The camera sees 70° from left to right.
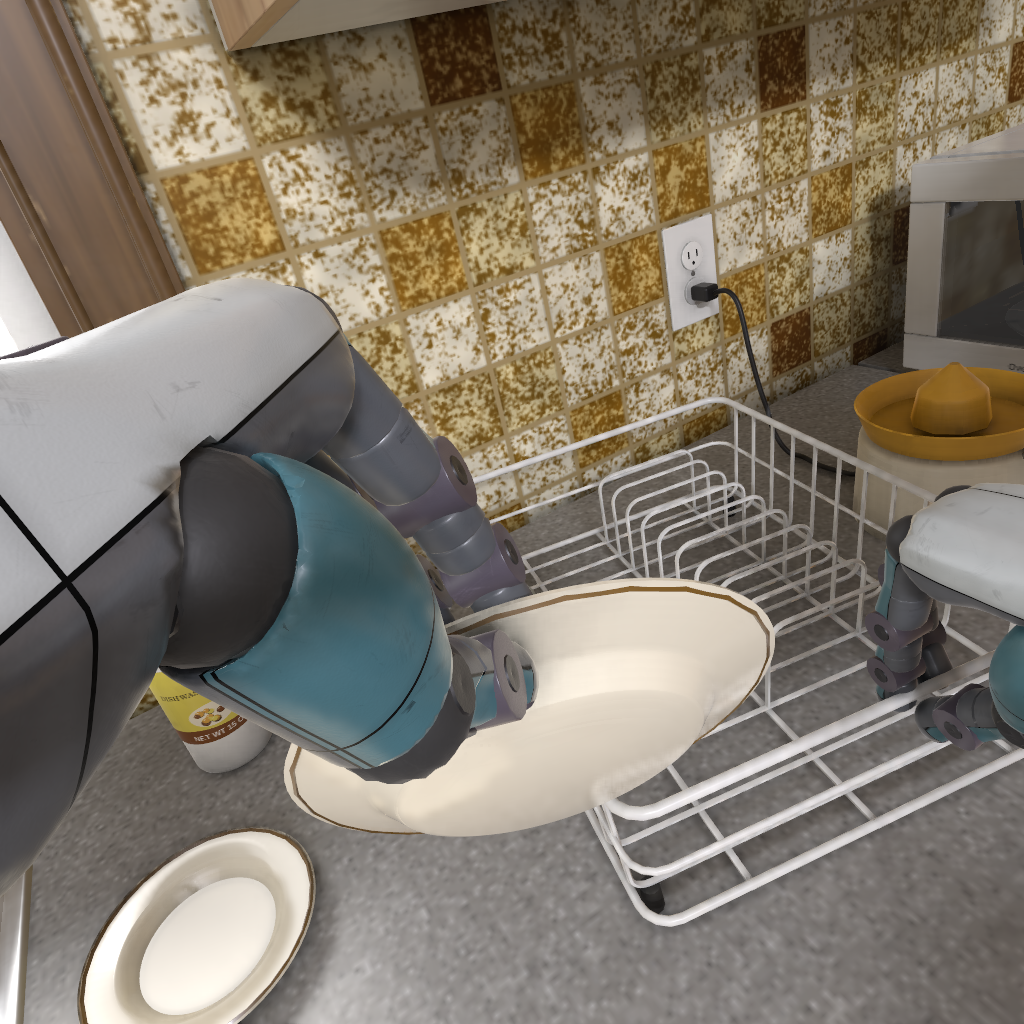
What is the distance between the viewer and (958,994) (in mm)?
360

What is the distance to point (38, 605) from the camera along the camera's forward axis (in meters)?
0.068

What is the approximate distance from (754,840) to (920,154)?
986mm

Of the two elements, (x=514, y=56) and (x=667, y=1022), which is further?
(x=514, y=56)

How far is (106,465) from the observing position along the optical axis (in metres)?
0.081

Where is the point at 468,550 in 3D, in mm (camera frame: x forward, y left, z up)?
(198, 12, -11)

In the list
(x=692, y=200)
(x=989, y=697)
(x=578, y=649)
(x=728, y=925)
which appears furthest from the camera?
(x=692, y=200)

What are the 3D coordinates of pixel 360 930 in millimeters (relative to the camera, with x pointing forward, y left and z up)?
(458, 96, -265)

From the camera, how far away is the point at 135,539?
0.079 m

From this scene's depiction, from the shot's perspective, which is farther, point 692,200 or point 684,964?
point 692,200

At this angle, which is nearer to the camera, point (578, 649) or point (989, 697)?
point (578, 649)

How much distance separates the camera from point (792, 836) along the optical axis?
450 mm

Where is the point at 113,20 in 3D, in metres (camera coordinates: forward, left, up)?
(0.533, 0.294, 0.363)

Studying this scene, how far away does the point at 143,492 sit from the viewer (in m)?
0.083

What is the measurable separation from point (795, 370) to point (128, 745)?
93.2 centimetres

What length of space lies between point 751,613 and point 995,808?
320 millimetres

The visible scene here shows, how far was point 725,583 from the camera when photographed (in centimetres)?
52.6

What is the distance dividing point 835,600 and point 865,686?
4.07 inches

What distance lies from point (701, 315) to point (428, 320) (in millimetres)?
366

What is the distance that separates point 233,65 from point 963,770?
2.432 ft

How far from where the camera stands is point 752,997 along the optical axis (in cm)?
37.8

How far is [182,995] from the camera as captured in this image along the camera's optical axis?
17.35 inches

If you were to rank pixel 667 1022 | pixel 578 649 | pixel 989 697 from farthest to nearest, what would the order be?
pixel 667 1022, pixel 989 697, pixel 578 649
